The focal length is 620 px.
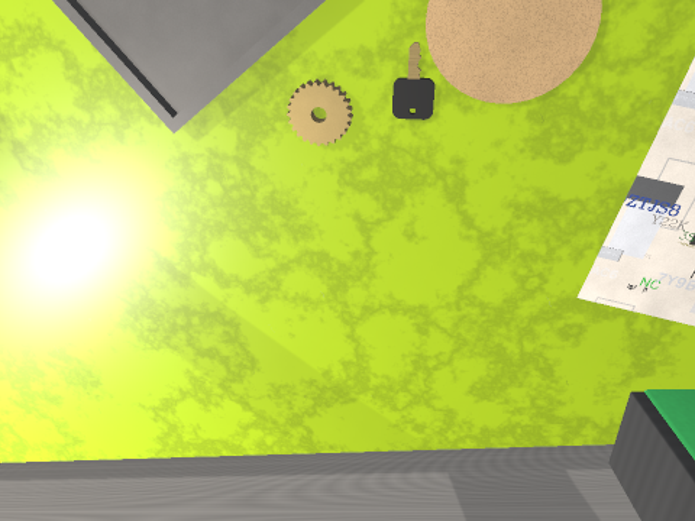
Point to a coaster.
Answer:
[510, 44]

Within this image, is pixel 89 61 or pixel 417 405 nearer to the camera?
pixel 89 61

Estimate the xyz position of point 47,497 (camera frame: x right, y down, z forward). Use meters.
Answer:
(-0.416, 0.328, 0.842)

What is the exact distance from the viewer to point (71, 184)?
1.437ft

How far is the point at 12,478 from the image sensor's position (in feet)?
2.929

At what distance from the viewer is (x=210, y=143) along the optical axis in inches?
15.88

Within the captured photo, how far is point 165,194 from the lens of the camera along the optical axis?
430 mm

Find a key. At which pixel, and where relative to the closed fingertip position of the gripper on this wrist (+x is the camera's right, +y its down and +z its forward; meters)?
(413, 90), offset (0.045, -0.128, 0.253)

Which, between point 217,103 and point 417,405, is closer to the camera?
point 217,103

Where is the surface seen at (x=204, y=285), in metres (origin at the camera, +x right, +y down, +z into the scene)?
(-0.109, 0.019, 0.468)

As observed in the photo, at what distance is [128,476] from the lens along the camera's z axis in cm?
83.9

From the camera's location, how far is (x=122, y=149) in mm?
416

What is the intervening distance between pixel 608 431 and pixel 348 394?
200mm

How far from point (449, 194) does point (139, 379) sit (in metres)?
0.319

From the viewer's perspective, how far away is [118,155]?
41.9 centimetres

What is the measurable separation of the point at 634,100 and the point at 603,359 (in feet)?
0.611

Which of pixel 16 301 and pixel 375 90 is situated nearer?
pixel 375 90

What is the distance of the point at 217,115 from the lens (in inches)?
15.42

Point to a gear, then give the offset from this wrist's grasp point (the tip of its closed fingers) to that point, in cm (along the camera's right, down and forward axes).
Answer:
(323, 100), offset (-0.7, -12.4, 26.0)

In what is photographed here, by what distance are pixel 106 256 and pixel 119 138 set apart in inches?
4.04
